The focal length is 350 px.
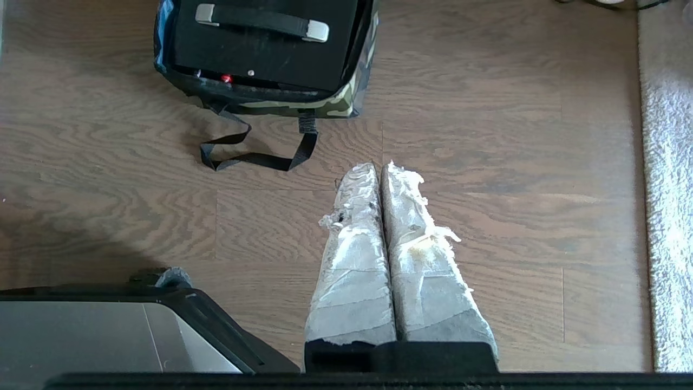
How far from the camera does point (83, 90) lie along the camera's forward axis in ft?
2.15

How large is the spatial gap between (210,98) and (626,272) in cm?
74.6

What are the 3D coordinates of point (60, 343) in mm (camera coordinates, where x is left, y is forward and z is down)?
(313, 375, 159)

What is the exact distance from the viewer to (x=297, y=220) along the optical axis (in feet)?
2.04

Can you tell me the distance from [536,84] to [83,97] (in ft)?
2.77

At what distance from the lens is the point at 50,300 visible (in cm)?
37.4

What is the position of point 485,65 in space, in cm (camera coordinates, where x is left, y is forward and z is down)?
(-25.2, 62.8, -23.9)

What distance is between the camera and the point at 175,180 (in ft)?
2.09

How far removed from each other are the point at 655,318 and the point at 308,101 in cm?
68.8

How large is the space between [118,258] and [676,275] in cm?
99.2

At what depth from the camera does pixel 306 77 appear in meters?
0.49

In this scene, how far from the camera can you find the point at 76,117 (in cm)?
65.2

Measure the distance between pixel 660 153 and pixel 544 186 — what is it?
21.4 centimetres

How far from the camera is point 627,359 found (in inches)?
23.36

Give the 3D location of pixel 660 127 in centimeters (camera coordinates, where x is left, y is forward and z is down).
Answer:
(-55.5, 60.7, -12.5)

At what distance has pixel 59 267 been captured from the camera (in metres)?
0.64

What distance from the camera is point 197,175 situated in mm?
636

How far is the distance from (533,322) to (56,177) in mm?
906
